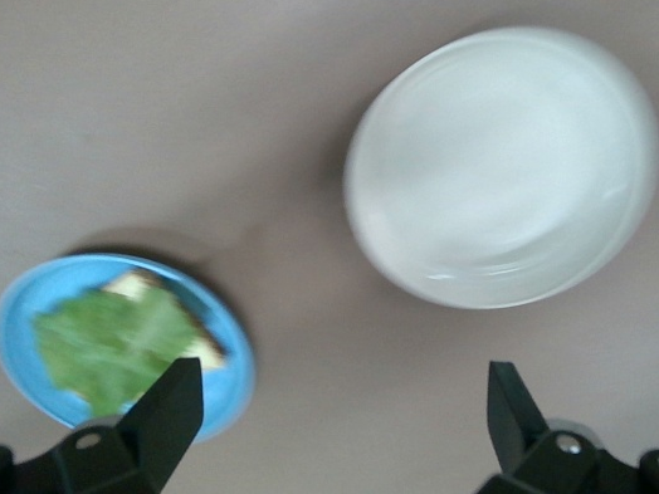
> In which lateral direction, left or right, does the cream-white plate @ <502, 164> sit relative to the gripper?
Right.
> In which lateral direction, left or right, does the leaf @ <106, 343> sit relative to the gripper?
Left.
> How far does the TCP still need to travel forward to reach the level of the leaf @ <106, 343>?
20.6 cm from the fingertips.
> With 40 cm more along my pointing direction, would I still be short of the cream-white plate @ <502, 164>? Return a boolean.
false
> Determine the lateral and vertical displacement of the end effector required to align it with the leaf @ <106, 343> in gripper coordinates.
The gripper should go 20.2 cm left and 8.1 cm down.
